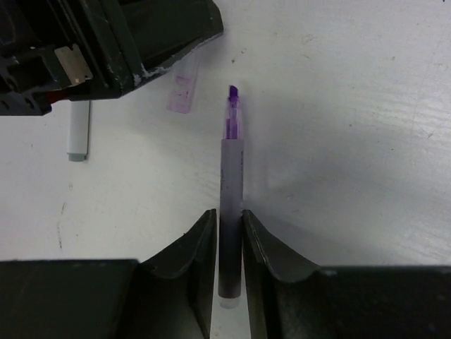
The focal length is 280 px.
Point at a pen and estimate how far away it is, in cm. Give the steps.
Pixel: (230, 200)
Opposite edges: (229, 307), (232, 86)
Apparent size = √((232 - 229)² + (307 - 86)²) = 221 px
Actual size ≈ 11.1 cm
Distance from the camera = focal length × actual size / apparent size = 280 × 11.1 / 221 = 14.1 cm
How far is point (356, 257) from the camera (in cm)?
12.8
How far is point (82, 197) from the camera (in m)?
0.215
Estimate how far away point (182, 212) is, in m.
0.172
